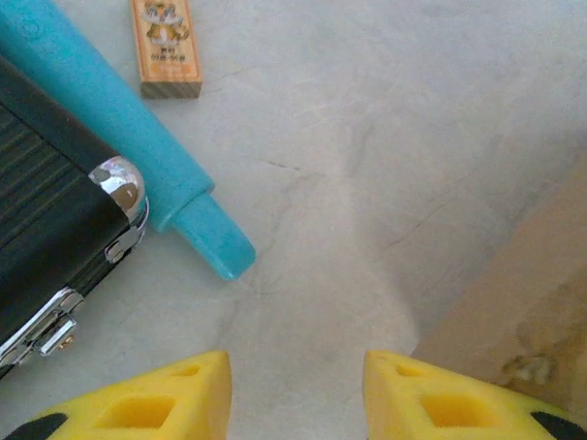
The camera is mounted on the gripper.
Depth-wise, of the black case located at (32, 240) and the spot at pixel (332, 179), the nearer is the black case located at (32, 240).
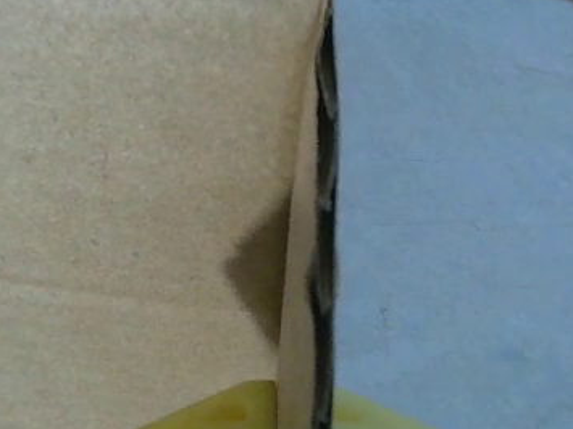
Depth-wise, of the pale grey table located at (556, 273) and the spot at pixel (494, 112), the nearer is the pale grey table located at (556, 273).
